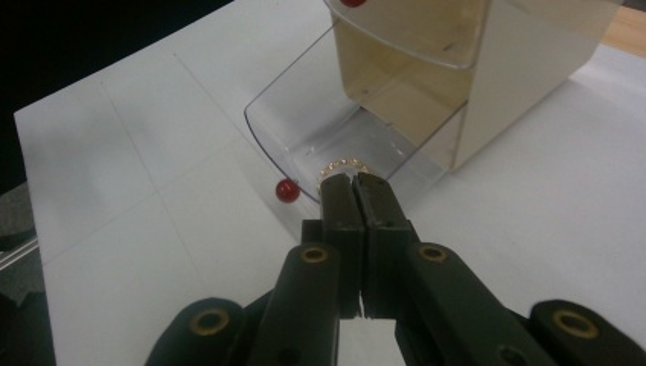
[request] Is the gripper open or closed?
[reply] Closed
[request] Does the camera see the surface at (x=579, y=60) at a greater distance than the surface at (x=355, y=208)?
[reply] Yes
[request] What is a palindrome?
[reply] A palindrome is a word or phrase that reads the same forwards and backwards.
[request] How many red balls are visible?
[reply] Two
[request] Estimate how far from the lens the red knob near (x=287, y=189) is.
[reply] 22.6 cm
[request] Please tell me the depth of the surface at (x=29, y=73) as seen from the camera.
[reply] 48.7 cm
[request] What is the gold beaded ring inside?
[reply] The clear open drawer
[request] How far would I have to move to get from the surface at (x=355, y=208) to the red knob near (x=287, y=189) in a straight line?
[reply] 13.9 cm
